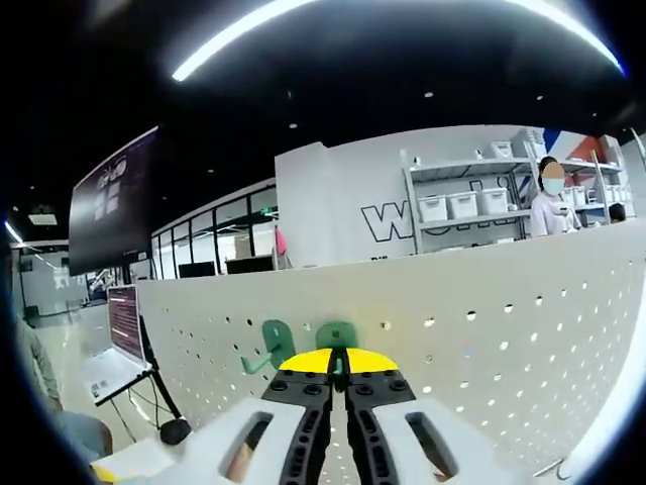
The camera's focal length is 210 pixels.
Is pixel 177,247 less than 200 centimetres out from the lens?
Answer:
No
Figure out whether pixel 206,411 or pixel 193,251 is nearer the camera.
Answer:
Closer: pixel 206,411
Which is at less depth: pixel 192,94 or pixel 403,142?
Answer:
The nearer one is pixel 192,94.
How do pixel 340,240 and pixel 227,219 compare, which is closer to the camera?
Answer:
Pixel 340,240.
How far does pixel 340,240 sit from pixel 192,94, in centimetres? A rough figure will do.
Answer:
Somewhere around 246 centimetres.
